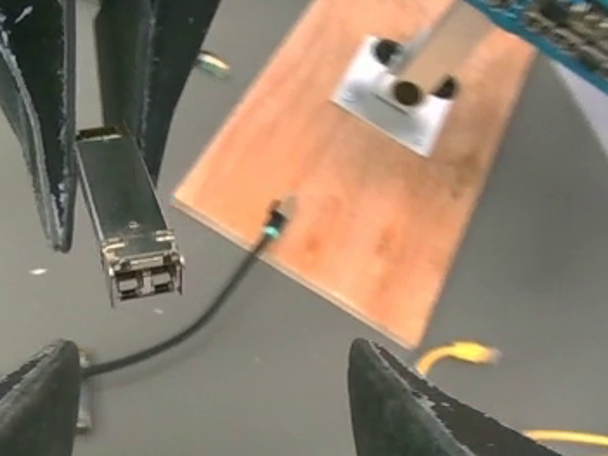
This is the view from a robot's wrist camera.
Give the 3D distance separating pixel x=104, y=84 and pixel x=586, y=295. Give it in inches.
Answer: In the real scene, pixel x=104, y=84 and pixel x=586, y=295 are separated by 22.0 inches, point to point.
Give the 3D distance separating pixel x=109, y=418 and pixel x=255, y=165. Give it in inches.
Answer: In the real scene, pixel x=109, y=418 and pixel x=255, y=165 are separated by 9.2 inches, point to point.
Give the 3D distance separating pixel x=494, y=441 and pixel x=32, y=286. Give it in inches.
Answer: In the real scene, pixel x=494, y=441 and pixel x=32, y=286 are separated by 16.6 inches, point to point.
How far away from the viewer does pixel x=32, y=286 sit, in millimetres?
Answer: Seen from the camera, pixel x=32, y=286 lies at a depth of 457 millimetres.
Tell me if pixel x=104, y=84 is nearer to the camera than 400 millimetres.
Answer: Yes
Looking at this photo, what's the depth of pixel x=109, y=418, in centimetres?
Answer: The range from the camera to pixel x=109, y=418 is 43.5 centimetres.
